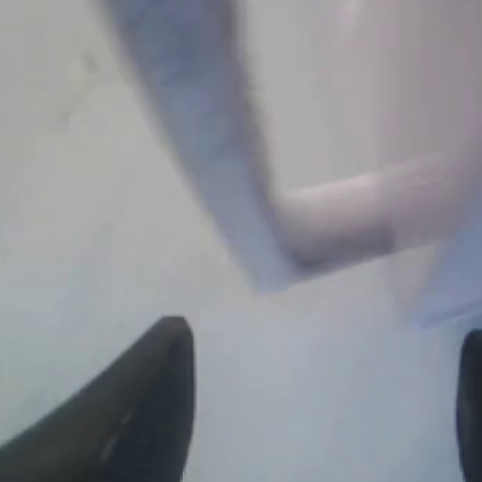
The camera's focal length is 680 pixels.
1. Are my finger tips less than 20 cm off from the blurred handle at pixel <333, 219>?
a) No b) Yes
b)
